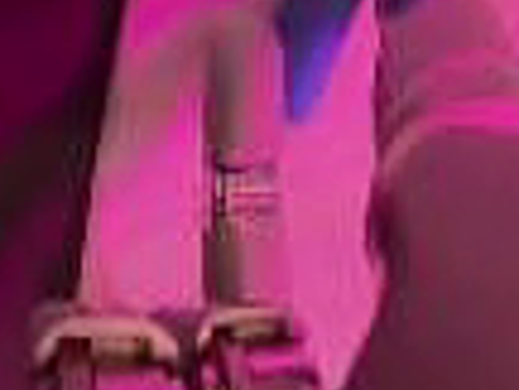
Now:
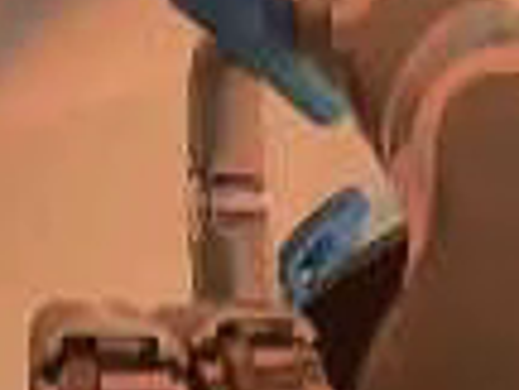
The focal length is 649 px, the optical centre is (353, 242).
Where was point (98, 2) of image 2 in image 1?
[329, 100]
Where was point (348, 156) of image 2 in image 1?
hidden
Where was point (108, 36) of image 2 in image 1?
[328, 129]
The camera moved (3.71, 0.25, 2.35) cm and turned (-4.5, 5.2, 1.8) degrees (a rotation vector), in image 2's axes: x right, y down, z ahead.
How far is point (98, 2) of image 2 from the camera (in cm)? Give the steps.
Same point in image 1: (329, 100)
Lens distortion: too large to triangulate
Estimated depth ≈ 14.1 cm
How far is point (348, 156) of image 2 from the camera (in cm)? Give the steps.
Same point in image 1: hidden, so can't triangulate
Estimated depth ≈ 33.5 cm
